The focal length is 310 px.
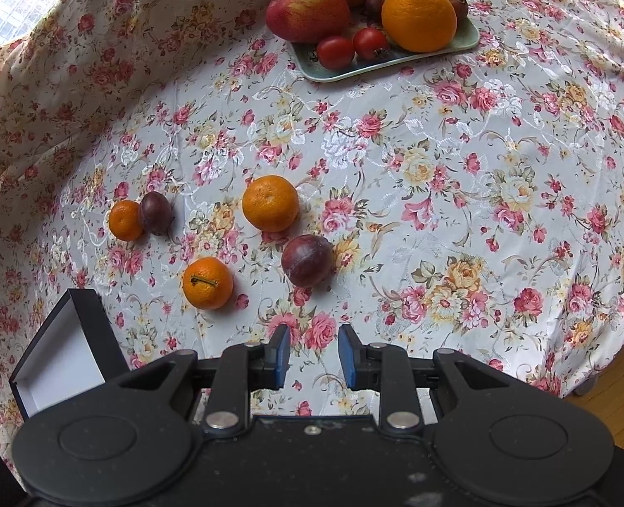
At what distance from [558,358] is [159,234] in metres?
0.360

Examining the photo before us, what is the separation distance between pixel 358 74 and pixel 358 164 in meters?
0.086

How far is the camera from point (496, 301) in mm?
195

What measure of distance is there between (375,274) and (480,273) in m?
0.079

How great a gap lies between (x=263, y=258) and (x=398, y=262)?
0.339 feet

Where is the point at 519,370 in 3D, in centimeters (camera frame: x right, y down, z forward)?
(15.3, 8.6, 17.8)

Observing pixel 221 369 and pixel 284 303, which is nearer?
pixel 221 369

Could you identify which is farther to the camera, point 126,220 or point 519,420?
point 126,220

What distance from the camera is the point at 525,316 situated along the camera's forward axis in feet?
0.617

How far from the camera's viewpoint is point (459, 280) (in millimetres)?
204

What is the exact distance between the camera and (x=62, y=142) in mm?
293

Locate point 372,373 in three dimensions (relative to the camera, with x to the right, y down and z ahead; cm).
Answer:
(1.9, 3.7, 8.8)

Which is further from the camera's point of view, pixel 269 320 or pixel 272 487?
pixel 269 320

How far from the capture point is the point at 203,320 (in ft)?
0.816

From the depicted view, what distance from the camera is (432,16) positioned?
17.8cm

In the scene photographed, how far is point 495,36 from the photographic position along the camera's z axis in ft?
0.677

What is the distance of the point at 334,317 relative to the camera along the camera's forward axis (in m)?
0.223

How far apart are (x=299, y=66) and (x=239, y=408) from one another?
0.274 meters

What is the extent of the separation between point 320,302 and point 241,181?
12.1 centimetres

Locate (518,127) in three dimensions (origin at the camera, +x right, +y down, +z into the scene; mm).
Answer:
(173, -106, 200)

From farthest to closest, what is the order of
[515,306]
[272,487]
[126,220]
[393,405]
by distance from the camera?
[126,220] → [515,306] → [393,405] → [272,487]

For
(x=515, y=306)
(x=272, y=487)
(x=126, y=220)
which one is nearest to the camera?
(x=272, y=487)

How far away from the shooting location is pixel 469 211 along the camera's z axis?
0.679 ft
